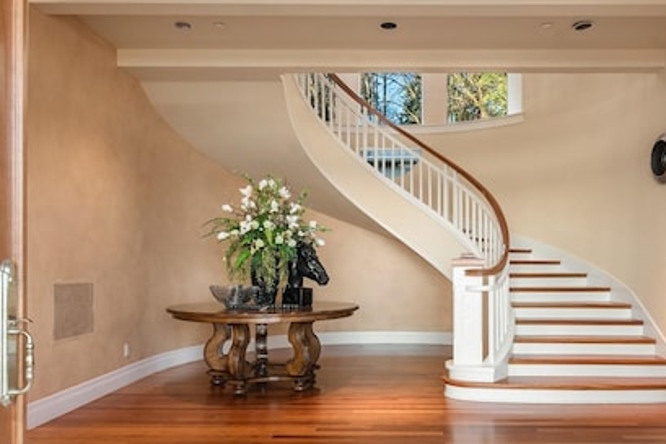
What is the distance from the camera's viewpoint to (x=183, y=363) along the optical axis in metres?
7.66

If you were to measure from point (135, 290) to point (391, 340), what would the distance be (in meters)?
3.55

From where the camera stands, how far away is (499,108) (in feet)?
39.2

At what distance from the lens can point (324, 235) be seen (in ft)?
30.3

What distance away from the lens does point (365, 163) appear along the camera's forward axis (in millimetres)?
7699

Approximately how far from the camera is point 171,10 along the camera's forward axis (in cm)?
466

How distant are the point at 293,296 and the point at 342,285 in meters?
3.11

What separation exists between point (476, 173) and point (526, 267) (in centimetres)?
163

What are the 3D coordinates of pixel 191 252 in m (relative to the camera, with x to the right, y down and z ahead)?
(-1.49, 0.32, 7.96)

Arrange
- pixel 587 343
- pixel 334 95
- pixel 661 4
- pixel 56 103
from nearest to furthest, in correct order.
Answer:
pixel 661 4
pixel 56 103
pixel 587 343
pixel 334 95

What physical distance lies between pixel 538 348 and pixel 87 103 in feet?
13.8

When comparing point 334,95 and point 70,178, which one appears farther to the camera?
point 334,95

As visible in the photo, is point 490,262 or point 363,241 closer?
point 490,262

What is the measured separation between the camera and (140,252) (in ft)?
22.7

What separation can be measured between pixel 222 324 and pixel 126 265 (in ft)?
3.52

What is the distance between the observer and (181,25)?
5.48 meters

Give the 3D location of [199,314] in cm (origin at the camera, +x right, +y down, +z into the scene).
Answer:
(-102, 71, 579)

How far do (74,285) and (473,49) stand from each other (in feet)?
11.6

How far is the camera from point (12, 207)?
1.74 meters

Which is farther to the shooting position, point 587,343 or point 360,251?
point 360,251

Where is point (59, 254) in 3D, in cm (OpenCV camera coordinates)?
(-191, 22, 536)

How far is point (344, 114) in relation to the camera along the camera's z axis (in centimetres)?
853

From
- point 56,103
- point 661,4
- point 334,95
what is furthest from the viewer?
point 334,95
